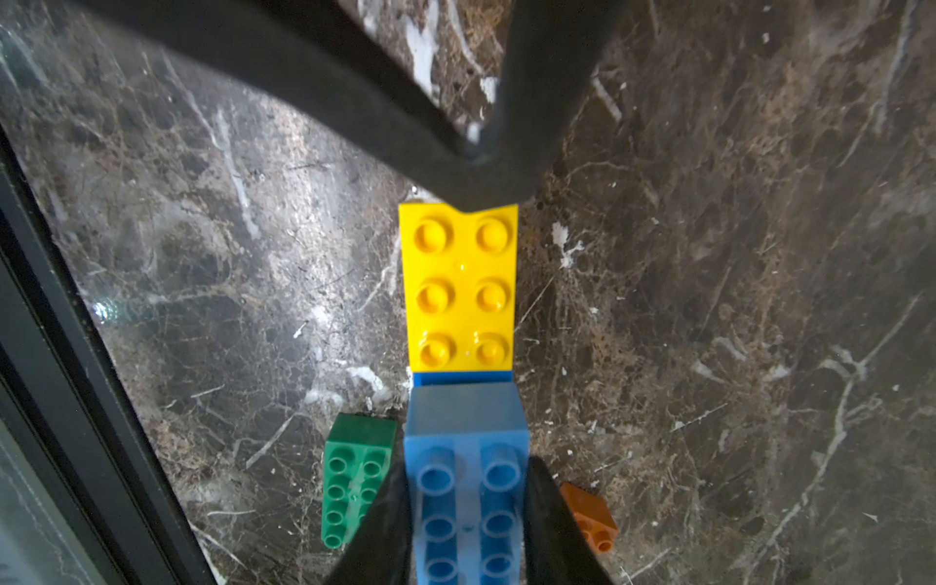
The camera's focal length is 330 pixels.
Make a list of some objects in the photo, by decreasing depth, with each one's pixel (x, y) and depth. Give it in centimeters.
orange toy brick: [591, 513], 18.6 cm
green toy brick: [358, 453], 15.9 cm
dark blue toy brick: [420, 379], 10.2 cm
yellow toy brick: [459, 268], 9.1 cm

